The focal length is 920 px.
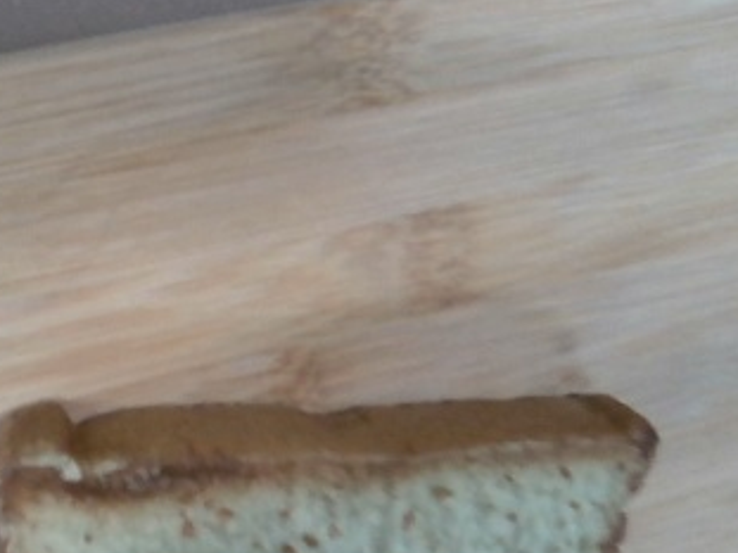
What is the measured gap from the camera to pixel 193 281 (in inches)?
5.85

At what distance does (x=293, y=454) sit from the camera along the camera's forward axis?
147 mm

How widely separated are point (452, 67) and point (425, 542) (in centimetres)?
8.0

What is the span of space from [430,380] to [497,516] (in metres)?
0.027

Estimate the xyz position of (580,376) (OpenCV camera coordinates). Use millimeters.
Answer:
(40, 19, 184)

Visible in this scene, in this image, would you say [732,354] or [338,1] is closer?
[338,1]

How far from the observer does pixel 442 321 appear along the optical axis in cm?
16.8

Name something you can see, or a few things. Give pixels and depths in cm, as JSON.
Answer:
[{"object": "wooden cutting board", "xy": [183, 224], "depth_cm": 14.6}]

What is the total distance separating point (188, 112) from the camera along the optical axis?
0.464 ft

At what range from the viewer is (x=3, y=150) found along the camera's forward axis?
0.433 feet

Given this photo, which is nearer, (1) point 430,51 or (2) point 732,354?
(1) point 430,51

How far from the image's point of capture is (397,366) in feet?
0.550

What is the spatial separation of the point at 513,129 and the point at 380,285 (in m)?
0.035

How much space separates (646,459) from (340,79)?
85mm

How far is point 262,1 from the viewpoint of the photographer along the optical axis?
153 millimetres

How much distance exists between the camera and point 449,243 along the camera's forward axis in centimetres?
16.5

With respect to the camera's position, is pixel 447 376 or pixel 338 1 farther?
pixel 447 376

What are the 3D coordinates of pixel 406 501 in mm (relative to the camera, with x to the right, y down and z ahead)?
(6, 38, 154)
